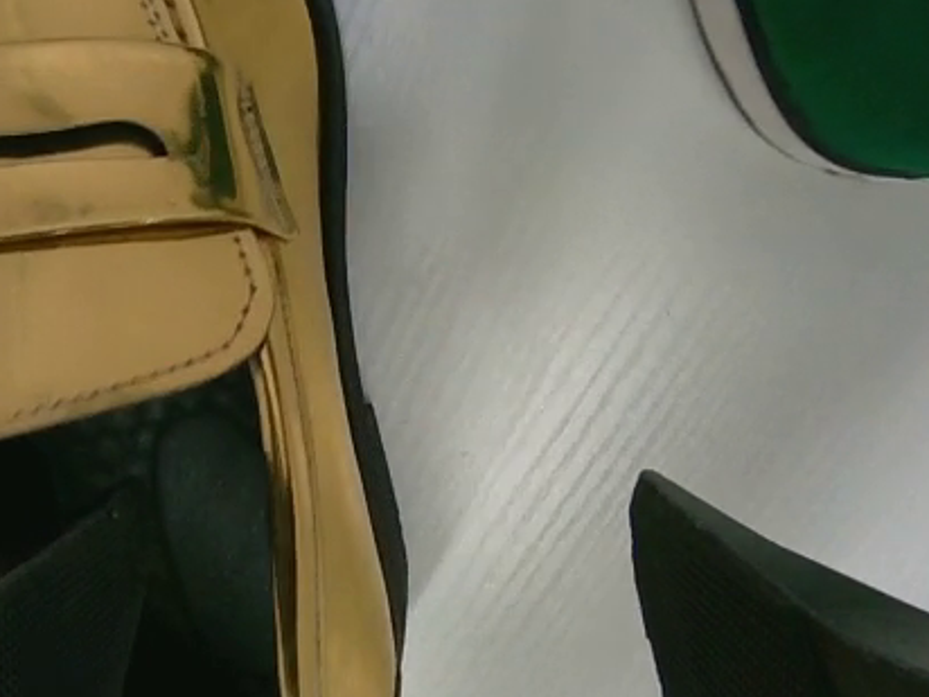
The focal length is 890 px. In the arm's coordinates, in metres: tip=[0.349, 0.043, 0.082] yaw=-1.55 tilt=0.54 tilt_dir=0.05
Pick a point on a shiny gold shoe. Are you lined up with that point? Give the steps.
Shiny gold shoe: pixel (48, 57)
Going straight down, the gripper lands at: (393, 361)
Gap right in the picture ≈ -0.049 m
Gap up in the picture ≈ 0.070 m
Picture right, in the arm's axes = (cos(yaw), sin(yaw)) = (cos(-1.55), sin(-1.55)) = (0.021, -1.000)
Picture up, in the arm's axes = (-sin(yaw), cos(yaw)) = (1.000, 0.021)
Move = gap right · picture right + gap up · picture up = -0.049 · (0.021, -1.000) + 0.070 · (1.000, 0.021) = (0.069, 0.050) m
Goal = tip + move = (0.349, 0.043) + (0.069, 0.050) = (0.418, 0.093) m
Length of the move = √(0.069² + 0.050²) = 0.085 m
Lined up (within 0.02 m)? 0.085 ≥ 0.02, so no
